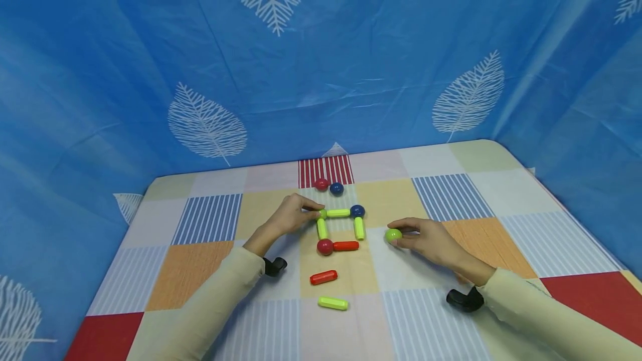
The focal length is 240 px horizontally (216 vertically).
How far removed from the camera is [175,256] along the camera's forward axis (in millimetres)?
502

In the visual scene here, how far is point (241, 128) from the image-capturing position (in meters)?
0.552

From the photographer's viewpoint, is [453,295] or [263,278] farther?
[263,278]

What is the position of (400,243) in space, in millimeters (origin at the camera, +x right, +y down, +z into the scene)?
(157, 132, 449)

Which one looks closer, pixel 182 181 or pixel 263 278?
pixel 263 278

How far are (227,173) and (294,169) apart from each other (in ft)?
0.610

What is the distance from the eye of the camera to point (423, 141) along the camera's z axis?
0.673 meters

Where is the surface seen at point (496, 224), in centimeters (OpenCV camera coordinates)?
(38.2, 10.4, 50.6)

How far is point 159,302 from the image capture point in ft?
1.455

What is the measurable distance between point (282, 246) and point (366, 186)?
0.943ft

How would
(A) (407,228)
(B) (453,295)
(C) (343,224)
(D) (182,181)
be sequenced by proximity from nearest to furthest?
1. (B) (453,295)
2. (A) (407,228)
3. (C) (343,224)
4. (D) (182,181)

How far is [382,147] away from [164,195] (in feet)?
1.990

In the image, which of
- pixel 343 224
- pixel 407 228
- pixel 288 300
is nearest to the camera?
pixel 288 300

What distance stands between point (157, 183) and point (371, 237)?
58.1 cm

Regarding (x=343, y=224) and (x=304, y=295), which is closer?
(x=304, y=295)

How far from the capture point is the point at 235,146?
59.5cm

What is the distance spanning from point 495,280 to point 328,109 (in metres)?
0.462

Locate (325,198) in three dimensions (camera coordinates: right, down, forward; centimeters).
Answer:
(1.8, 4.8, 58.4)

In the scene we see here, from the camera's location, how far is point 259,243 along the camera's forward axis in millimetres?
388

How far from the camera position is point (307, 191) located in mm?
601

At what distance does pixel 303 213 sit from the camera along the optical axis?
1.511ft

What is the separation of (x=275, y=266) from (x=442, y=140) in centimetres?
58.2

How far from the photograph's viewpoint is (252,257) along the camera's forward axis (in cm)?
37.2
